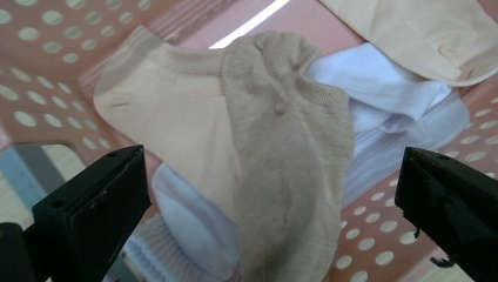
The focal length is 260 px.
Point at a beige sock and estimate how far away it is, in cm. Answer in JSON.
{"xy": [289, 114], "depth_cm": 14.9}
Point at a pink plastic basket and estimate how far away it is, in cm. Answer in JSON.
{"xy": [61, 35], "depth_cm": 14.8}
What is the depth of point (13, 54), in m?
0.135
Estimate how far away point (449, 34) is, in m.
0.185
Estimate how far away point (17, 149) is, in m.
0.104
